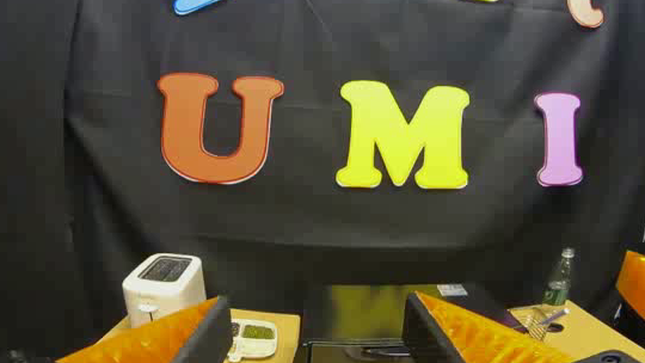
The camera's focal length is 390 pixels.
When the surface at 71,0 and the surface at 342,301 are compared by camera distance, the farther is the surface at 71,0.
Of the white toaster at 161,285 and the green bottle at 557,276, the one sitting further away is the green bottle.
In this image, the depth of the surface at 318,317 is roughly 48.0 cm.
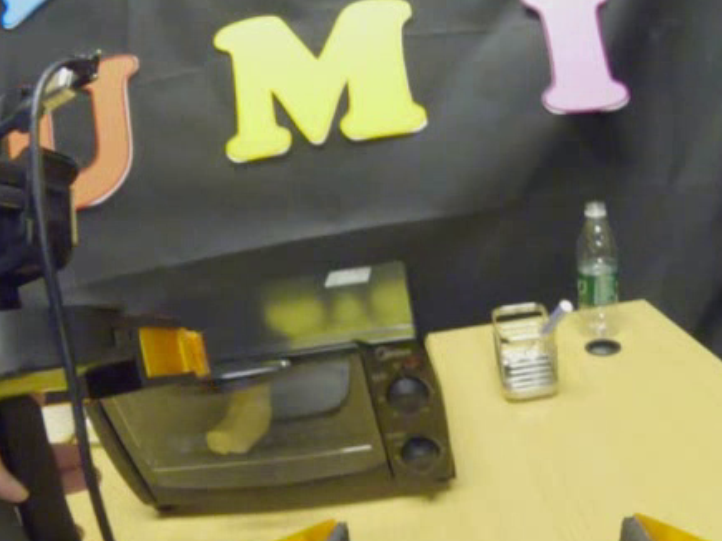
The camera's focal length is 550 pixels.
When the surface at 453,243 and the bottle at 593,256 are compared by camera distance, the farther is the surface at 453,243.
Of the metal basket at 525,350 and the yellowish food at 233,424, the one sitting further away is the metal basket.
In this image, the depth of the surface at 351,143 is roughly 90.2 cm.
